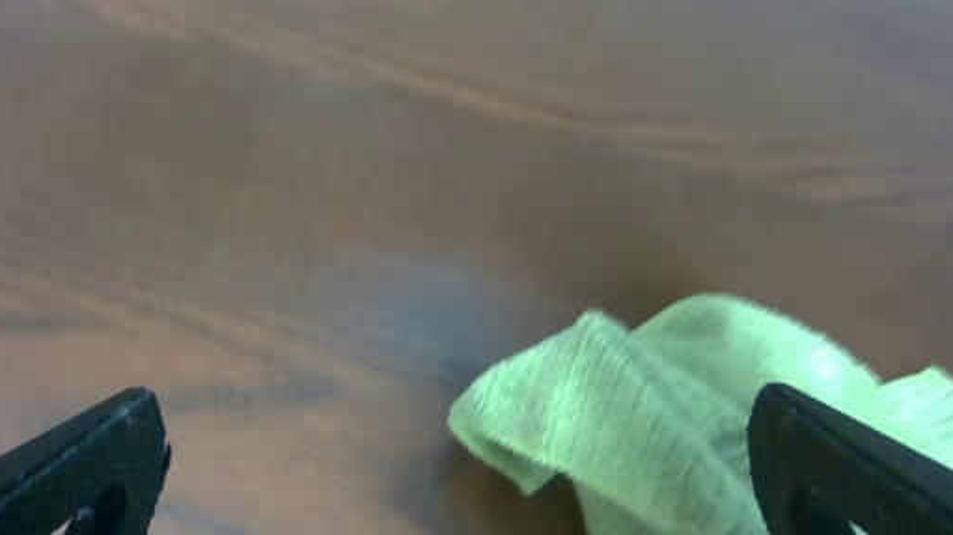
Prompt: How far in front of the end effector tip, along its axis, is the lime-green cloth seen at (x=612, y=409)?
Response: 7.8 cm

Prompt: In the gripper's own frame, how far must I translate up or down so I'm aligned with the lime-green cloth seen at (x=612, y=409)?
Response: 6.6 cm down

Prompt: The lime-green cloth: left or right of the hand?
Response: right

